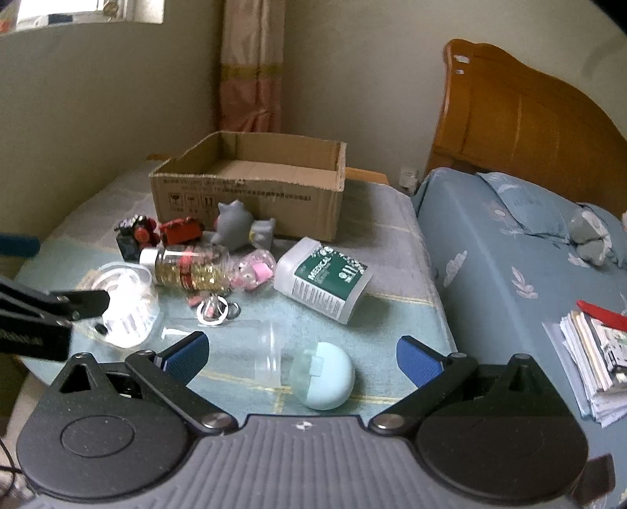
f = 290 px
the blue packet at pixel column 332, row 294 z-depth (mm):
Can't see any blue packet.
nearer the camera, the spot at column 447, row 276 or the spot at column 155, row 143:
spot at column 155, row 143
